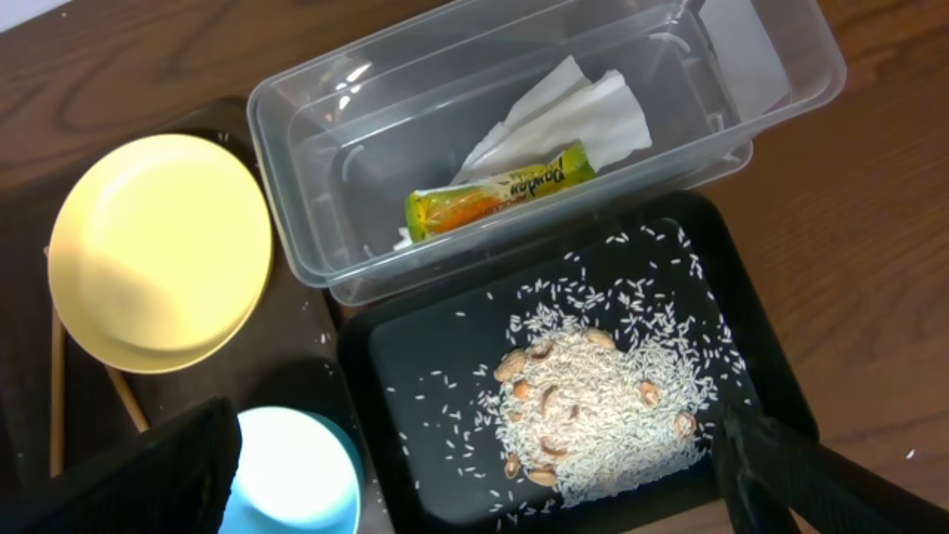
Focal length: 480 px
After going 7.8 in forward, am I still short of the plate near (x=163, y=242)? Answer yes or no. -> yes
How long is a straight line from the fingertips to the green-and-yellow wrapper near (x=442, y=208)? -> 9.7 in
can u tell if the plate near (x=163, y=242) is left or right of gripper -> left
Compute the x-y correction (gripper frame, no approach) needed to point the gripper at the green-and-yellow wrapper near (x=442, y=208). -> left 0.8 in, down 1.2 in
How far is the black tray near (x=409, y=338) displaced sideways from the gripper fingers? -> left 1.8 in
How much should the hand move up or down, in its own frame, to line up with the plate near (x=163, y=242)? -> down 2.9 in
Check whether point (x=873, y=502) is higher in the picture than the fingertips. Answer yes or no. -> no
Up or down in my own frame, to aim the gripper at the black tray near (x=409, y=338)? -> down
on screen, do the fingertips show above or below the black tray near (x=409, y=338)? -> below
